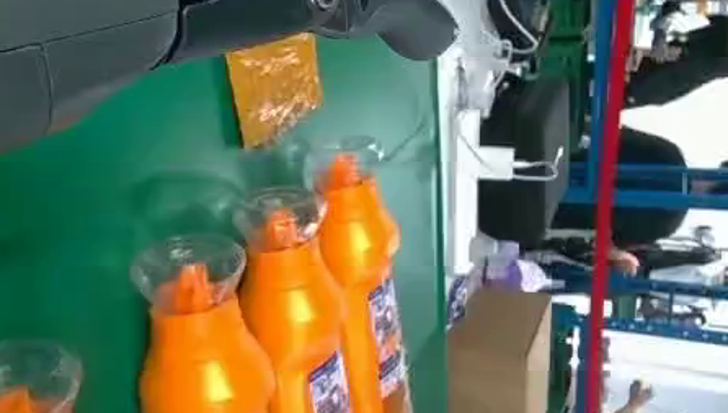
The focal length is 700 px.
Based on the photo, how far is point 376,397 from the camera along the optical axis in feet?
2.019

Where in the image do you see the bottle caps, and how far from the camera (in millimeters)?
[186,271], 397 millimeters

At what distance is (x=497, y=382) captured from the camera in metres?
1.054

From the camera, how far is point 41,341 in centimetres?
34.2

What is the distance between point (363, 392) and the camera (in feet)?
2.000
